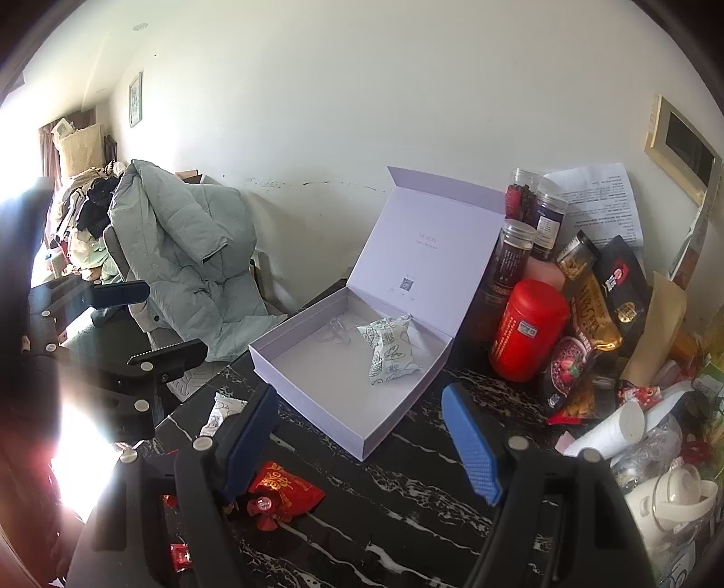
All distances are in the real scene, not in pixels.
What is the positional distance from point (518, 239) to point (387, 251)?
0.760 feet

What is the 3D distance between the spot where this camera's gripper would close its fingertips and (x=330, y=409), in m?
0.265

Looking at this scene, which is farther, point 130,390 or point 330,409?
point 330,409

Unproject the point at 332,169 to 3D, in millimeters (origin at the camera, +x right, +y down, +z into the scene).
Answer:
(-71, -375, 658)

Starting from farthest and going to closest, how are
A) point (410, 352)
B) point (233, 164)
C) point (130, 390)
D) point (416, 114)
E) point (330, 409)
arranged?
point (233, 164) → point (416, 114) → point (410, 352) → point (330, 409) → point (130, 390)

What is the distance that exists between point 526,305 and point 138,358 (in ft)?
1.415

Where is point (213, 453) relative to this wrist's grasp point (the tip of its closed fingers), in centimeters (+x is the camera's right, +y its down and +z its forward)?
(-4.6, 0.7, -6.0)

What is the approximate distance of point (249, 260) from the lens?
3.075 ft

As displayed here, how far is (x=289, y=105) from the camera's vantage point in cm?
60.6

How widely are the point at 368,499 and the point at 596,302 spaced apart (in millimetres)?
419

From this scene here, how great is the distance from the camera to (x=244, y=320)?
827 mm

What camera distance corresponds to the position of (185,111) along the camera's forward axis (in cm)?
81.7

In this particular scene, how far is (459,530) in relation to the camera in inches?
9.17

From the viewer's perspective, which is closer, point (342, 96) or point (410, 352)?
point (410, 352)

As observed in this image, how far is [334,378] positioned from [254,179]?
75.4 cm

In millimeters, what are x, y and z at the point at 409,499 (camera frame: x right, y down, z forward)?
(59, 219, 272)

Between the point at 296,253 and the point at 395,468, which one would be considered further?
the point at 296,253

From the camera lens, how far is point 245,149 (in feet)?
2.512

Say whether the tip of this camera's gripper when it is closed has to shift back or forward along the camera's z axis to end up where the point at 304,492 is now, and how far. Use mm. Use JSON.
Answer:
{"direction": "forward", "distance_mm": 130}

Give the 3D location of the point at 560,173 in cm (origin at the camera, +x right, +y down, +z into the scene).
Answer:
(37.9, -26.3, 37.2)

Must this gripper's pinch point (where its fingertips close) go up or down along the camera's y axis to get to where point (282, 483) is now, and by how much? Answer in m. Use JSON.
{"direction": "down", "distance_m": 0.151}

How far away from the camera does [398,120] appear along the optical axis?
0.503m

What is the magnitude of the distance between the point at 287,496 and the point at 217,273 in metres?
0.784

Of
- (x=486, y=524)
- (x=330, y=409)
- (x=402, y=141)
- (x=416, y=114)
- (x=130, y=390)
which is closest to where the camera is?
(x=130, y=390)

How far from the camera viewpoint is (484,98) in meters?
0.381

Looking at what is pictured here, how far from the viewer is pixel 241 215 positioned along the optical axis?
0.848 metres

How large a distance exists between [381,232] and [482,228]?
188mm
